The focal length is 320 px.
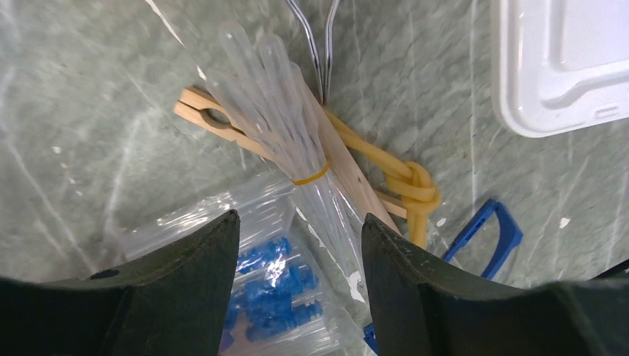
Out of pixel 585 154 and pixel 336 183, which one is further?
pixel 585 154

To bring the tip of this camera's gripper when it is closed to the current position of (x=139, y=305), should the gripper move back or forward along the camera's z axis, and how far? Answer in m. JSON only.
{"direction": "back", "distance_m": 0.086}

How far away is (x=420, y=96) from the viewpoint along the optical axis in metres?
0.208

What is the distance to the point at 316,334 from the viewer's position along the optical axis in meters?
0.231

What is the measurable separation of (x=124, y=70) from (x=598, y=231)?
14.60 inches

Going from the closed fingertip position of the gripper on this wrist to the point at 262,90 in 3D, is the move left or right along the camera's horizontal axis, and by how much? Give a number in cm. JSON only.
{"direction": "left", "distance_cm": 2.2}

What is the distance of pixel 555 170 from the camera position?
9.41 inches

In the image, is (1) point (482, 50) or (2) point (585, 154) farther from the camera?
(2) point (585, 154)

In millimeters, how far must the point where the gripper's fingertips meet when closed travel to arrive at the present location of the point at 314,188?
44

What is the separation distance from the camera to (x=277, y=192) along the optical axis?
201mm

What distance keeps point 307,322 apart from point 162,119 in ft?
0.539

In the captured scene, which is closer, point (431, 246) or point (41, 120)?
point (41, 120)

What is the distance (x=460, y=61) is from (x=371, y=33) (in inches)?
2.42

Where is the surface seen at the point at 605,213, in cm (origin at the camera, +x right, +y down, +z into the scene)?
(23.9, 2.8, 25.9)

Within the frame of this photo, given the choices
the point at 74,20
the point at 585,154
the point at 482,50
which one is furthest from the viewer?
the point at 585,154

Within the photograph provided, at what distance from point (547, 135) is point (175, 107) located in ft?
0.791

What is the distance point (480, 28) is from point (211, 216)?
0.678 feet

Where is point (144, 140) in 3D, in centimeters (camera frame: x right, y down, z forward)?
(-10.5, -2.5, 19.8)

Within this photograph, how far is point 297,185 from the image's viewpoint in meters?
0.198

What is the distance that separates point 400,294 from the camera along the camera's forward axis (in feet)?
0.265

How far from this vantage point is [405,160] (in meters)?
0.222

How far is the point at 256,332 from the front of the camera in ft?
0.726

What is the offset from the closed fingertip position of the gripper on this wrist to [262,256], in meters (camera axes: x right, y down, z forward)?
(-0.026, 0.030, 0.050)

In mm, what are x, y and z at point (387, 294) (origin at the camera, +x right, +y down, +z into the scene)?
(22, 33, 94)

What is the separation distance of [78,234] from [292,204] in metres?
0.147

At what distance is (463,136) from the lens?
22.1 cm

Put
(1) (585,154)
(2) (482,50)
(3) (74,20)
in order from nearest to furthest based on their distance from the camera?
(3) (74,20)
(2) (482,50)
(1) (585,154)
